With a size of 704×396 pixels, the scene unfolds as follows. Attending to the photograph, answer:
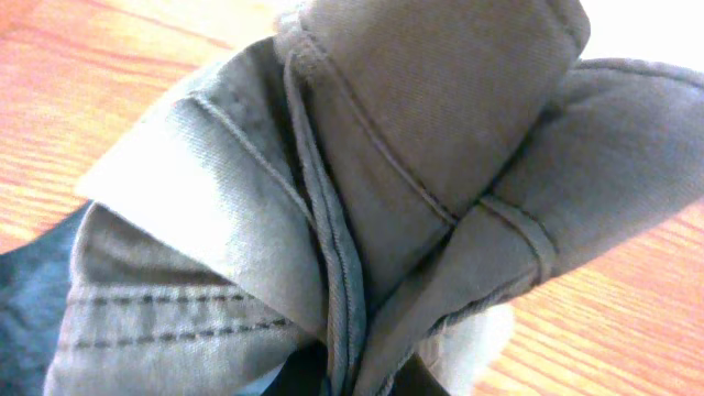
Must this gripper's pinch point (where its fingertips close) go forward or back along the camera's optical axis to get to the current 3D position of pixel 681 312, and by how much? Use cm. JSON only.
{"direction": "forward", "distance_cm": 24.9}

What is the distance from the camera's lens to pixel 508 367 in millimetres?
317

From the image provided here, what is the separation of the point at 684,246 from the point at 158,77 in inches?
23.43

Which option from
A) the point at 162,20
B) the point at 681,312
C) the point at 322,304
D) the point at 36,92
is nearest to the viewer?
the point at 322,304

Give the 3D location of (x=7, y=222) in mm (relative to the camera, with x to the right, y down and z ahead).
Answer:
(-327, 23, 332)

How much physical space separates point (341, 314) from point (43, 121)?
0.446 metres

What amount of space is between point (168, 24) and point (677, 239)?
618 millimetres

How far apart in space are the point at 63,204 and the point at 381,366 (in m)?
0.401

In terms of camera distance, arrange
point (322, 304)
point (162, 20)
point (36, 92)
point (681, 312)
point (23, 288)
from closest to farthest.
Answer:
point (322, 304) < point (23, 288) < point (681, 312) < point (36, 92) < point (162, 20)

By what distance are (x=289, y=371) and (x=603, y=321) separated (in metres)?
0.381

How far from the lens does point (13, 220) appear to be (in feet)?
1.094

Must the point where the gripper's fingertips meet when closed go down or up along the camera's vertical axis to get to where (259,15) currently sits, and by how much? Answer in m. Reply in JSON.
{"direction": "up", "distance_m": 0.261}

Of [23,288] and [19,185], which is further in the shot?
[19,185]

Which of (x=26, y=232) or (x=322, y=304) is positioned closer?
(x=322, y=304)

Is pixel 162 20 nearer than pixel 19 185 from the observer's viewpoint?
No

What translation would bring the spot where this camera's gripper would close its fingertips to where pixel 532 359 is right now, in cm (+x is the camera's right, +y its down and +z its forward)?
(16.2, 11.2, 22.6)

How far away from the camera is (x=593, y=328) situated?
0.334m

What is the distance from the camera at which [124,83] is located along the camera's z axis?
0.394 metres

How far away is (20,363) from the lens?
0.291 m

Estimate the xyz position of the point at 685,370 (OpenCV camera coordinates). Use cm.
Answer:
(30.4, 15.8, 32.6)

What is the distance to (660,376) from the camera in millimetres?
322

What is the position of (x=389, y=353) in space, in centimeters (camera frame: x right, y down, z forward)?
(0.7, 2.9, 6.6)

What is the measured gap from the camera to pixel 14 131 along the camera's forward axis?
36.5cm

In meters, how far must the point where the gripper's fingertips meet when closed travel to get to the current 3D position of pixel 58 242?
0.358

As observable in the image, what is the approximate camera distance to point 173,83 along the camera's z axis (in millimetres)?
398

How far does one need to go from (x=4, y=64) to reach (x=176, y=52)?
0.595ft

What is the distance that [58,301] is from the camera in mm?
310
